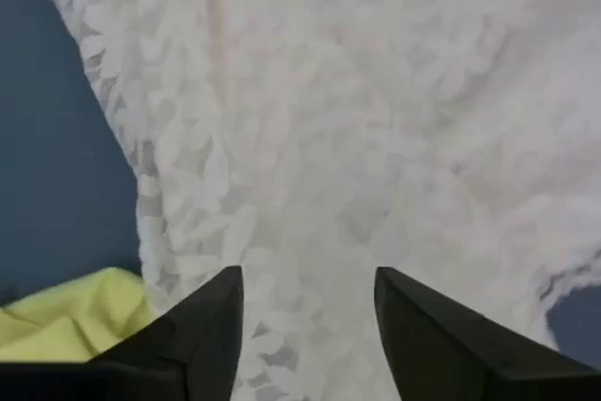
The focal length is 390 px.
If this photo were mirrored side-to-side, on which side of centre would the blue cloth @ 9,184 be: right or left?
right
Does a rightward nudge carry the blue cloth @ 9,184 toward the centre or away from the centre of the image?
toward the centre
